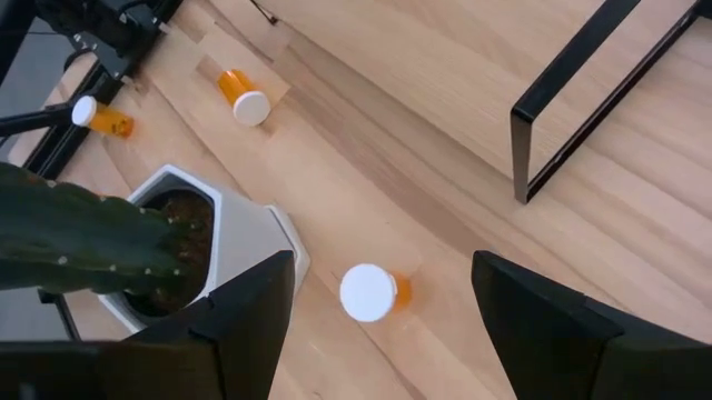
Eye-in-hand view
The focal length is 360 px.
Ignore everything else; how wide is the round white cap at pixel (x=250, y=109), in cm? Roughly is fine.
I'd put it at 4 centimeters.

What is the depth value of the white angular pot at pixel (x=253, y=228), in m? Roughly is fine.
I'd estimate 0.31 meters.

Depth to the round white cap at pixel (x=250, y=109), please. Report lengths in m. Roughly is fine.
0.44 meters, roughly.

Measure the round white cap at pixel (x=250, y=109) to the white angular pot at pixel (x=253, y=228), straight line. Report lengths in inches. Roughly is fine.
Just about 8 inches.

